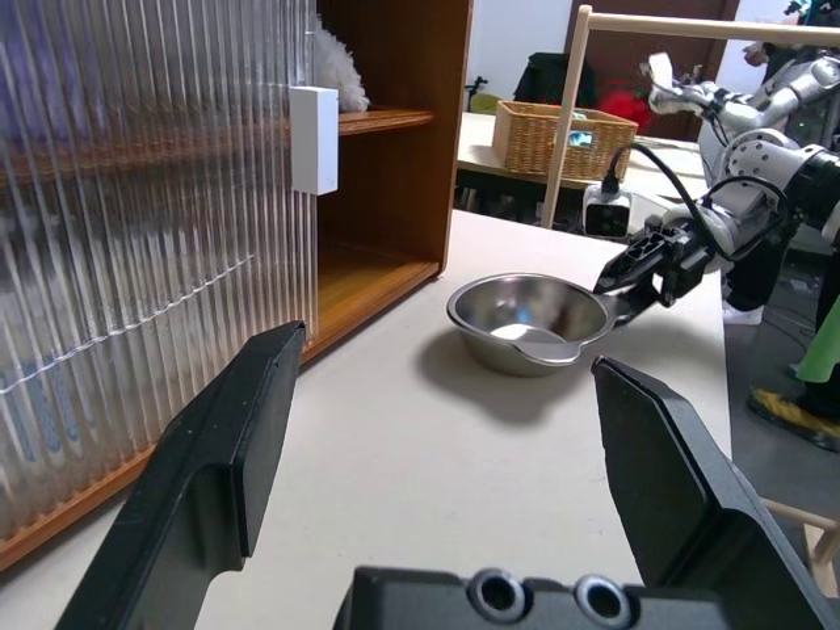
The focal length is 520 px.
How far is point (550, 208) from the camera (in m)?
0.97
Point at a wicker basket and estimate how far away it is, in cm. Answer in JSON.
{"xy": [526, 125], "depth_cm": 104.9}
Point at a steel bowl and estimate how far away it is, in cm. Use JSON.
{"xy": [526, 324], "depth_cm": 44.0}
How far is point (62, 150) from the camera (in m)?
0.18
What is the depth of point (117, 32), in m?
0.18
